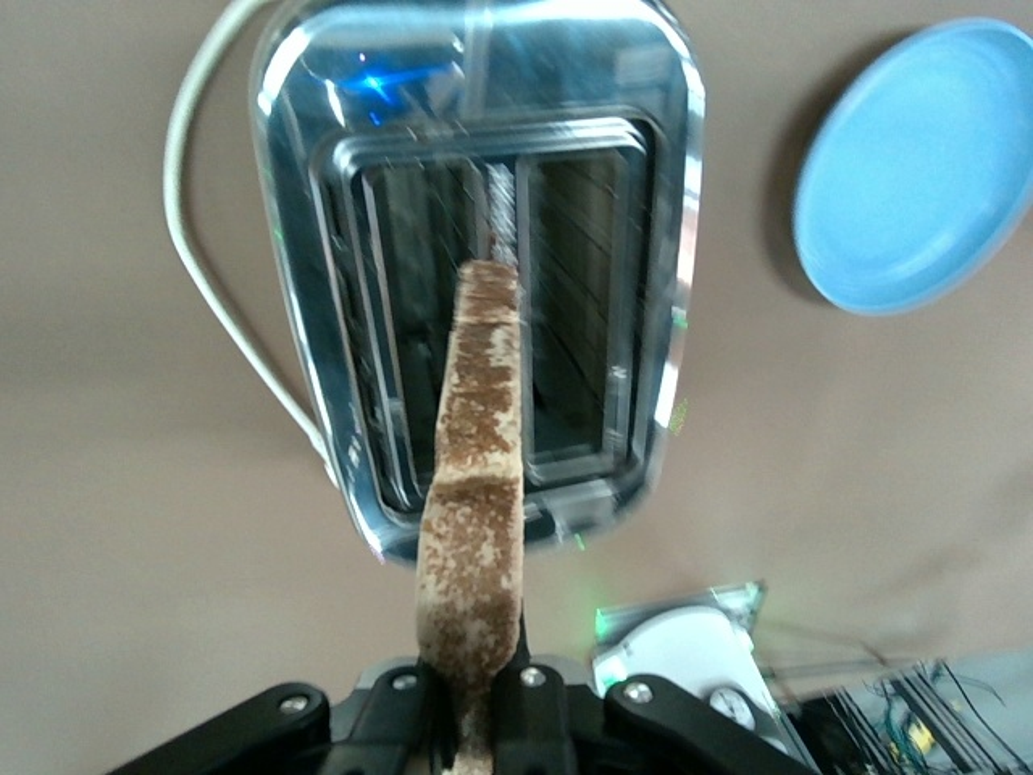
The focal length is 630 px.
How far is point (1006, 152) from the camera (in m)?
0.454
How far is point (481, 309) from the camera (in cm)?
18.5
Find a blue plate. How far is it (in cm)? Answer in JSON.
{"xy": [915, 178], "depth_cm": 45.3}
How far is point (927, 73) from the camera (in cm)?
41.1
